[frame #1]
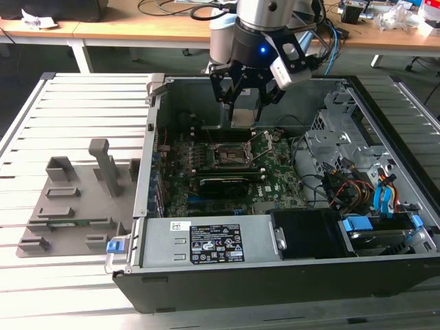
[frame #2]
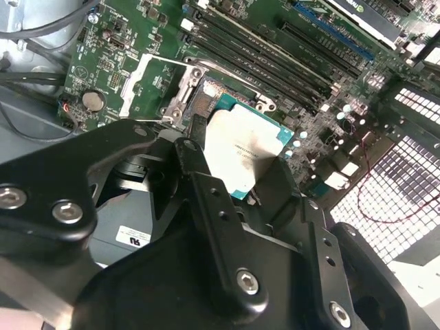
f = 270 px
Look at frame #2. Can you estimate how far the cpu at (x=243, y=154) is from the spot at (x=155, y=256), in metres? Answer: 0.090
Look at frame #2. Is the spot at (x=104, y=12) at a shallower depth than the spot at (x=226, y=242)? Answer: no
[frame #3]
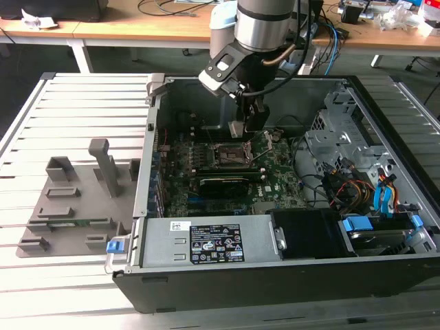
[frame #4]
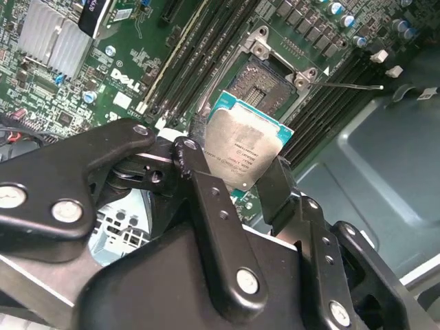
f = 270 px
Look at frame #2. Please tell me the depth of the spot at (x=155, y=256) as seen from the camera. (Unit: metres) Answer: 0.066
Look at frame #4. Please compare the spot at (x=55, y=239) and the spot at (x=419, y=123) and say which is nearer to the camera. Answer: spot at (x=55, y=239)
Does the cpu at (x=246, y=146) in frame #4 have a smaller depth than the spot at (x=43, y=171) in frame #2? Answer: no
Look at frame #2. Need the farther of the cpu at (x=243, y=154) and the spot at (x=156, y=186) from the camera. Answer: cpu at (x=243, y=154)
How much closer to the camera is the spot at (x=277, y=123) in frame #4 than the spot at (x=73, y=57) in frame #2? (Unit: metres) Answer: 0.108
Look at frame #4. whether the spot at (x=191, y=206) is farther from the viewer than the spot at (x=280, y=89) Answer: no
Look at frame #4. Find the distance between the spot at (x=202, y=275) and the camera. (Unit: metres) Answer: 0.065
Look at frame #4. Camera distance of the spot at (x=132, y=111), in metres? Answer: 0.251
